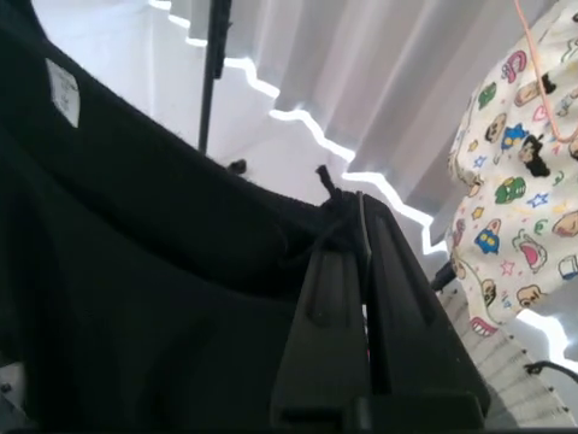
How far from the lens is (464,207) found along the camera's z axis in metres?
0.641

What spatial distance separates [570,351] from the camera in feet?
4.095

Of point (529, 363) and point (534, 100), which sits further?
point (529, 363)

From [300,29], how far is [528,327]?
1.328m

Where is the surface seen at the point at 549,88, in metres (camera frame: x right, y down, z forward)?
(0.355, -0.175, 0.504)

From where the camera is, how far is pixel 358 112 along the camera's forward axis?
1.425m

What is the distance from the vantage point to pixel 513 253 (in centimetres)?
51.5

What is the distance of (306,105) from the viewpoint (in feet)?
5.252

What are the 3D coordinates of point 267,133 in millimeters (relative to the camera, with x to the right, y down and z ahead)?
(-79, -325, 1538)

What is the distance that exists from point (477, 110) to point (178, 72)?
50.13 inches

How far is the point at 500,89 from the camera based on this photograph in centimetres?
64.2

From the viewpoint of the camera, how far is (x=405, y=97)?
4.118 ft

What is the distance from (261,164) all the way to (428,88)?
2.043ft

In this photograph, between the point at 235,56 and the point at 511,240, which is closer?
the point at 511,240

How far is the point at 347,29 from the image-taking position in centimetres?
129.4

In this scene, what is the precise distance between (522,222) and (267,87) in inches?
52.81

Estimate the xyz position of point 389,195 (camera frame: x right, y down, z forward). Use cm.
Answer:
(38.7, -8.1, 148.6)

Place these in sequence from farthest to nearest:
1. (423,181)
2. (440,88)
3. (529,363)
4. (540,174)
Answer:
(423,181) → (440,88) → (529,363) → (540,174)

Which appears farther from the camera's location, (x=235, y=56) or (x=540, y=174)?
(x=235, y=56)

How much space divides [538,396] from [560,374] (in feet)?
0.191

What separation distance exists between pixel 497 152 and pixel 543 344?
102.3 cm

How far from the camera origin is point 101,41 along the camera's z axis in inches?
63.12

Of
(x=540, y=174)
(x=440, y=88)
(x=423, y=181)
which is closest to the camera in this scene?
(x=540, y=174)
